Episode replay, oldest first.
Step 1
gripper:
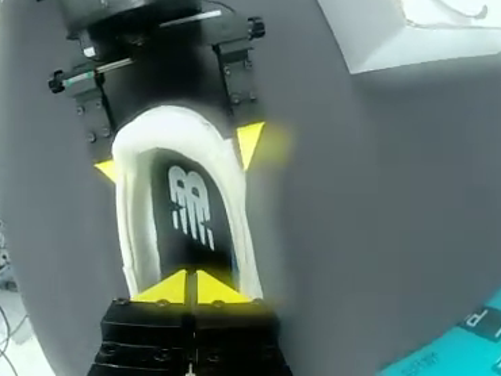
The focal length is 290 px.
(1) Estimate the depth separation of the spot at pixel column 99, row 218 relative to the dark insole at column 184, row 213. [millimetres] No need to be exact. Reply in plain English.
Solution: The additional distance from the camera to the spot at pixel column 99, row 218, beyond the dark insole at column 184, row 213, is 33 mm.
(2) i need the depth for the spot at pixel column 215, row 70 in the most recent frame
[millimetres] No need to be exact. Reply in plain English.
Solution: Seen from the camera, the spot at pixel column 215, row 70 in the most recent frame lies at a depth of 233 mm.
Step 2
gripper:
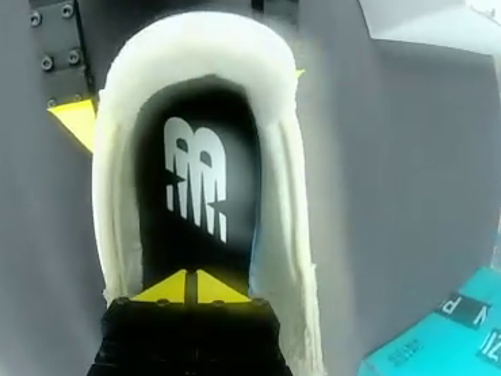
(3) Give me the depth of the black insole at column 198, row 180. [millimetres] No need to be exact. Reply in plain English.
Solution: Looking through the camera, the black insole at column 198, row 180 is about 130 mm away.
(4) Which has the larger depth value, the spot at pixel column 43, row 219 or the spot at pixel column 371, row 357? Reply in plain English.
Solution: Comparing how far the spot at pixel column 43, row 219 and the spot at pixel column 371, row 357 are from the camera, the farther is the spot at pixel column 371, row 357.
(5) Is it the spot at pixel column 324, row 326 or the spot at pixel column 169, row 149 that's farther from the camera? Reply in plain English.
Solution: Between the spot at pixel column 324, row 326 and the spot at pixel column 169, row 149, the greater distance from the camera belongs to the spot at pixel column 324, row 326.
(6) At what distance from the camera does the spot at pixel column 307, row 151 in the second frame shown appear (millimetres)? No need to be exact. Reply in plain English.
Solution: The estimated depth of the spot at pixel column 307, row 151 in the second frame shown from the camera is 193 mm.
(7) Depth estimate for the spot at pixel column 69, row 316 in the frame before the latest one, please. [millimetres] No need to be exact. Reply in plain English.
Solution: The distance from the camera to the spot at pixel column 69, row 316 in the frame before the latest one is 229 mm.
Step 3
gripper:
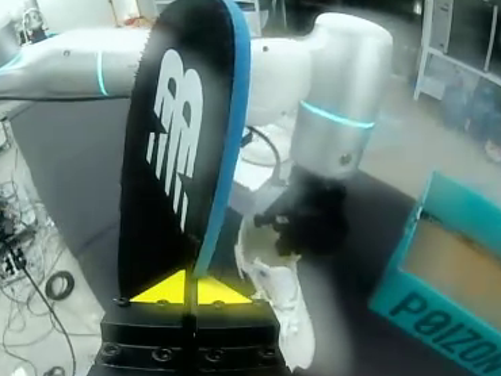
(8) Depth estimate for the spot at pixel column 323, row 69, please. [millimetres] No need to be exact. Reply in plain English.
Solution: The spot at pixel column 323, row 69 appears at a camera distance of 274 mm.
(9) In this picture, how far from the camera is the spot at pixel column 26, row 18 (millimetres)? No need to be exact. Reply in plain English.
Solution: The camera sees the spot at pixel column 26, row 18 at a depth of 948 mm.
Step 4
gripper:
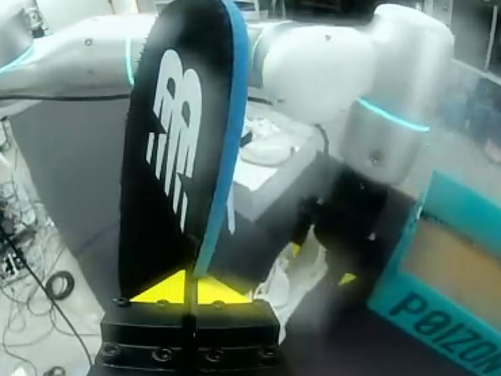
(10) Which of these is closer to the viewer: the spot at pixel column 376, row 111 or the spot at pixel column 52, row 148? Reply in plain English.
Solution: For the spot at pixel column 376, row 111 versus the spot at pixel column 52, row 148, closer to the camera is the spot at pixel column 376, row 111.
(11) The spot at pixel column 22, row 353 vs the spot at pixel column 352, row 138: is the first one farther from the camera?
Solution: yes
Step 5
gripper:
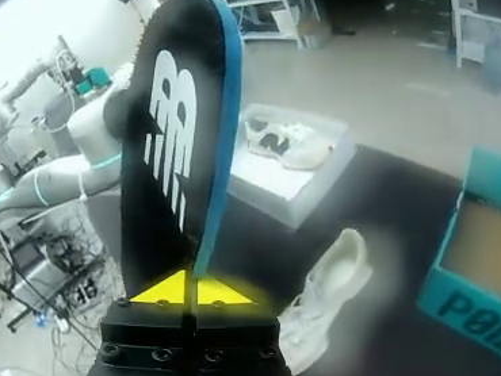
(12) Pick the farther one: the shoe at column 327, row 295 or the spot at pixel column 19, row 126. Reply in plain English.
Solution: Of the shoe at column 327, row 295 and the spot at pixel column 19, row 126, the one sitting further away is the spot at pixel column 19, row 126.
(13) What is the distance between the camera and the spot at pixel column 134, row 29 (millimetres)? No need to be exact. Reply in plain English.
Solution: Looking through the camera, the spot at pixel column 134, row 29 is about 4009 mm away.
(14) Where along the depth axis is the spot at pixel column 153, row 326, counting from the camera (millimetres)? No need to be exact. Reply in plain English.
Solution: In camera coordinates, the spot at pixel column 153, row 326 has a depth of 72 mm.
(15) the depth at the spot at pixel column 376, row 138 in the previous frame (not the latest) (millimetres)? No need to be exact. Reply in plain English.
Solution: Relative to the camera, the spot at pixel column 376, row 138 in the previous frame (not the latest) sits at a depth of 277 mm.
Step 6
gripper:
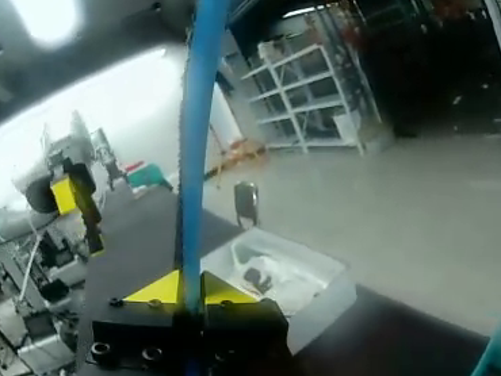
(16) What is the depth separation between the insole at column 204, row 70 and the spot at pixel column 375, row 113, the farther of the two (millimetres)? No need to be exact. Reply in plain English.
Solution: The range offset of the spot at pixel column 375, row 113 beyond the insole at column 204, row 70 is 3160 mm.
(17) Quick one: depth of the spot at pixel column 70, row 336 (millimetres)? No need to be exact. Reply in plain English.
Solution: The estimated depth of the spot at pixel column 70, row 336 from the camera is 1605 mm.
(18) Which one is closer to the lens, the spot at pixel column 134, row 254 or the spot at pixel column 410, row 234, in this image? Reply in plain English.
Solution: Comparing the spot at pixel column 134, row 254 with the spot at pixel column 410, row 234, the nearer to the camera is the spot at pixel column 134, row 254.
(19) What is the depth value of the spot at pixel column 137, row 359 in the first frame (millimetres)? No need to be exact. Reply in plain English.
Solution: The spot at pixel column 137, row 359 in the first frame has a depth from the camera of 64 mm.
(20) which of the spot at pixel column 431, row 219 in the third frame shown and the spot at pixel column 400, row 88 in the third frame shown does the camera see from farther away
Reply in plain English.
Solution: Seen from the camera, of the spot at pixel column 431, row 219 in the third frame shown and the spot at pixel column 400, row 88 in the third frame shown the further one is the spot at pixel column 400, row 88 in the third frame shown.
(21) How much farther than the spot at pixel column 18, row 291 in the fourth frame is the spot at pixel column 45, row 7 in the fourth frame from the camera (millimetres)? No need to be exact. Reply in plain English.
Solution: The additional distance from the camera to the spot at pixel column 45, row 7 in the fourth frame, beyond the spot at pixel column 18, row 291 in the fourth frame, is 1535 mm.
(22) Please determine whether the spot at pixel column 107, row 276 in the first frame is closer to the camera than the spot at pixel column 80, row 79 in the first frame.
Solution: no
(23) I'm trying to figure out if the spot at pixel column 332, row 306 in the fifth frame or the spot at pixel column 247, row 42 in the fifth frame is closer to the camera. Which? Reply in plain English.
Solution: Comparing the spot at pixel column 332, row 306 in the fifth frame and the spot at pixel column 247, row 42 in the fifth frame, the smaller distance from the camera belongs to the spot at pixel column 332, row 306 in the fifth frame.
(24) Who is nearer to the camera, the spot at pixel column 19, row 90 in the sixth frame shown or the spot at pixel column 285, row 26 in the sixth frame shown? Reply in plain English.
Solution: Between the spot at pixel column 285, row 26 in the sixth frame shown and the spot at pixel column 19, row 90 in the sixth frame shown, the nearer to the camera turns out to be the spot at pixel column 19, row 90 in the sixth frame shown.
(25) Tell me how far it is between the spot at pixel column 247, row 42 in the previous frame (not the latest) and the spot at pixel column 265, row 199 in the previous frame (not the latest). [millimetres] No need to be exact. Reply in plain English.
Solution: From the spot at pixel column 247, row 42 in the previous frame (not the latest) to the spot at pixel column 265, row 199 in the previous frame (not the latest) it is 4230 mm.
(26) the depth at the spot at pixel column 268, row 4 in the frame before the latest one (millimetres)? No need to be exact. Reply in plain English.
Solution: The estimated depth of the spot at pixel column 268, row 4 in the frame before the latest one from the camera is 3565 mm.
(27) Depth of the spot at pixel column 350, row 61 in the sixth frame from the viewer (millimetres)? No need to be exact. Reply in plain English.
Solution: The image puts the spot at pixel column 350, row 61 in the sixth frame at a depth of 2940 mm.
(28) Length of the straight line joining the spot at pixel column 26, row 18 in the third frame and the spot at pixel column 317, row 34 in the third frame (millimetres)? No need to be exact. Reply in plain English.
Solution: The distance of the spot at pixel column 26, row 18 in the third frame from the spot at pixel column 317, row 34 in the third frame is about 1565 mm.
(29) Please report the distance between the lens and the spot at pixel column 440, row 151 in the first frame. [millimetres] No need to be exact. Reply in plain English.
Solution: From the lens, the spot at pixel column 440, row 151 in the first frame is about 255 mm away.
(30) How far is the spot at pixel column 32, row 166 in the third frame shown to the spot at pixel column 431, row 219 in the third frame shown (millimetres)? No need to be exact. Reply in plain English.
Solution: The real-world distance between the spot at pixel column 32, row 166 in the third frame shown and the spot at pixel column 431, row 219 in the third frame shown is approximately 1321 mm.
